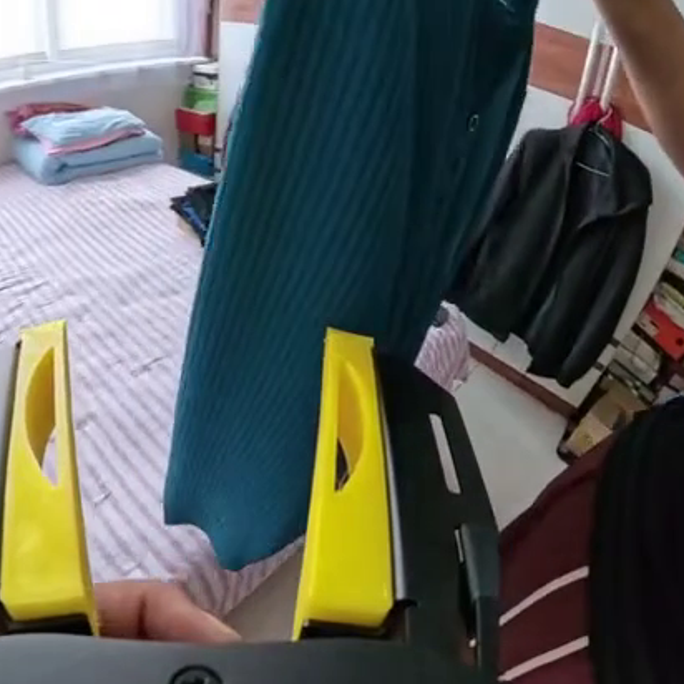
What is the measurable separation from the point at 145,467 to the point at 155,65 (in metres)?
3.155

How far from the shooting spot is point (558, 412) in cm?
287.8

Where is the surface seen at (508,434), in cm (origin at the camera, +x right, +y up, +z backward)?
(97.2, -50.8, -266.1)

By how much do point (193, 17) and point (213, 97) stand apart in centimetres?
72.8

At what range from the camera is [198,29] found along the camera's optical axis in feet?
10.417

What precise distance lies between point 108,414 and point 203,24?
3411 millimetres

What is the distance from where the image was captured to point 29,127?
2.155 metres

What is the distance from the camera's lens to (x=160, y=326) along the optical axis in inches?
59.95

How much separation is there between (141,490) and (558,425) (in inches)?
100.64

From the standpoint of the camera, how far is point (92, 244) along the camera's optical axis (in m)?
1.792

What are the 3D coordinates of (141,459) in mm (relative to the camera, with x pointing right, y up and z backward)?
(-510, -315, -1131)

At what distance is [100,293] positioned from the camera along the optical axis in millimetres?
1569

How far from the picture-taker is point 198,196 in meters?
1.918

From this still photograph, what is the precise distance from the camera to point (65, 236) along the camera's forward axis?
5.869 feet

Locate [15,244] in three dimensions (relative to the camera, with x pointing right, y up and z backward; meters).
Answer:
(-1.393, 0.439, -1.666)

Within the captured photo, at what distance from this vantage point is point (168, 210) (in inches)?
85.14
